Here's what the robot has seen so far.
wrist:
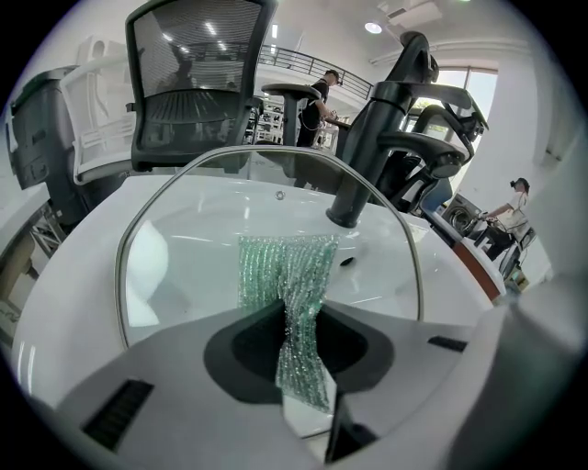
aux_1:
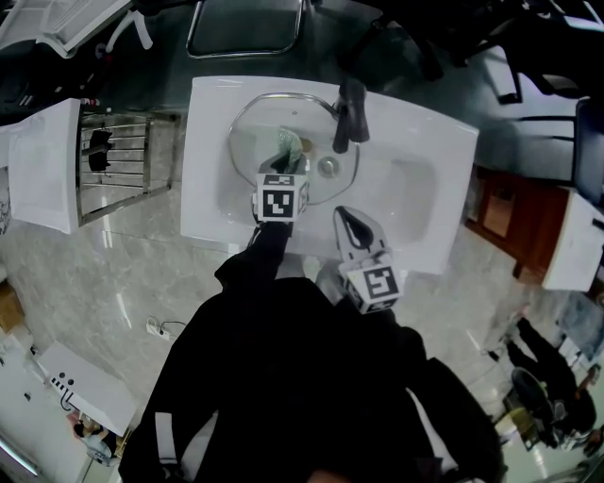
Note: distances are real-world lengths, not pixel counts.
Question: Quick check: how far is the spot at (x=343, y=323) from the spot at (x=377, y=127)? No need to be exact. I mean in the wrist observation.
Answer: about 177 mm

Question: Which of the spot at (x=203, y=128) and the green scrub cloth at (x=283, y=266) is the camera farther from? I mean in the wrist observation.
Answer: the spot at (x=203, y=128)

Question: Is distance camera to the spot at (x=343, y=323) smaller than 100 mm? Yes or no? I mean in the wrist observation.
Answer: yes

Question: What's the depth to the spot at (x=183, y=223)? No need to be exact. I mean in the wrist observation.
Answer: about 114 mm

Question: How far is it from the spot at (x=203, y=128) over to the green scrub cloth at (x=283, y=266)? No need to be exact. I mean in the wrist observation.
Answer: about 550 mm

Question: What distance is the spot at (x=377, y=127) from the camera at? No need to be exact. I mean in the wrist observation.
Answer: about 110 mm

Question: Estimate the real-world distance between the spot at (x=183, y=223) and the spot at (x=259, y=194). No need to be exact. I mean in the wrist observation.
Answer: about 98 mm

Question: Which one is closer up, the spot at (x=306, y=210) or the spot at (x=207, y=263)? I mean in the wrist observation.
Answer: the spot at (x=207, y=263)

